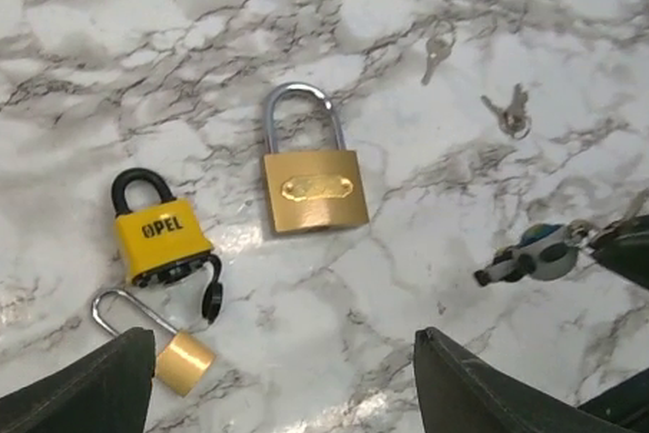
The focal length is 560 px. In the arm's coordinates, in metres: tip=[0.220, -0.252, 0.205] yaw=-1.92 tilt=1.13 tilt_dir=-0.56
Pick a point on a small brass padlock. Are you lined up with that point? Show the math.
Small brass padlock: at (168, 349)
Spot straight below the gripper: (160, 365)
Error right in the picture ≈ 0.001 m
Error up in the picture ≈ 0.009 m
Picture right, in the arm's axes = (cos(yaw), sin(yaw)) = (cos(-1.92), sin(-1.92)) = (-0.342, -0.940)
Picture up, in the arm's axes = (-sin(yaw), cos(yaw)) = (0.940, -0.342)
Move = error right * picture right + error up * picture up = 0.001 * (-0.342, -0.940) + 0.009 * (0.940, -0.342) = (0.008, -0.004) m
New position = tip + move = (0.220, -0.252) + (0.008, -0.004) = (0.228, -0.256) m
Distance to move = sqrt(0.008^2 + (-0.004)^2) = 0.009 m
Lined up (within 0.02 m)? 0.009 < 0.02, so yes
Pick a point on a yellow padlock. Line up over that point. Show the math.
Yellow padlock: at (159, 238)
Spot straight below the gripper: (160, 365)
Error right in the picture ≈ -0.009 m
Error up in the picture ≈ 0.066 m
Picture right, in the arm's axes = (cos(yaw), sin(yaw)) = (cos(-1.92), sin(-1.92)) = (-0.342, -0.940)
Picture up, in the arm's axes = (-sin(yaw), cos(yaw)) = (0.940, -0.342)
Move = error right * picture right + error up * picture up = -0.009 * (-0.342, -0.940) + 0.066 * (0.940, -0.342) = (0.065, -0.014) m
New position = tip + move = (0.220, -0.252) + (0.065, -0.014) = (0.285, -0.266) m
Distance to move = sqrt(0.065^2 + (-0.014)^2) = 0.066 m
Already lined up (within 0.02 m)? 0.066 >= 0.02, so no
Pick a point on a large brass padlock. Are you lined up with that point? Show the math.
Large brass padlock: at (314, 192)
Spot straight below the gripper: (160, 365)
Error right in the picture ≈ 0.086 m
Error up in the picture ≈ 0.109 m
Picture right, in the arm's axes = (cos(yaw), sin(yaw)) = (cos(-1.92), sin(-1.92)) = (-0.342, -0.940)
Picture up, in the arm's axes = (-sin(yaw), cos(yaw)) = (0.940, -0.342)
Move = error right * picture right + error up * picture up = 0.086 * (-0.342, -0.940) + 0.109 * (0.940, -0.342) = (0.073, -0.118) m
New position = tip + move = (0.220, -0.252) + (0.073, -0.118) = (0.293, -0.370) m
Distance to move = sqrt(0.073^2 + (-0.118)^2) = 0.139 m
Lined up (within 0.02 m)? 0.139 >= 0.02, so no
